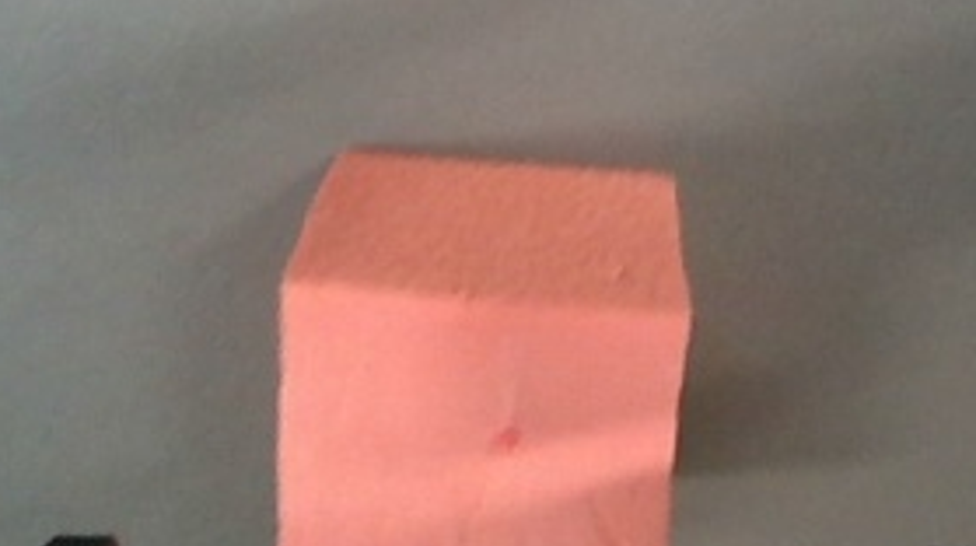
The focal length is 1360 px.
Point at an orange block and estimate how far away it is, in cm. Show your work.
Pixel: (484, 418)
Opposite edges: (279, 405), (680, 432)
Span in pixels = sqrt((680 - 279)^2 + (432 - 405)^2) = 402 px
Actual span ≈ 5.6 cm
Distance = focal length * actual span / span in pixels = 1360 * 5.6 / 402 = 18.9 cm
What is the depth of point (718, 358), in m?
0.250
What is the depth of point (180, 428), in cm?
25.4
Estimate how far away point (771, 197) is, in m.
0.241
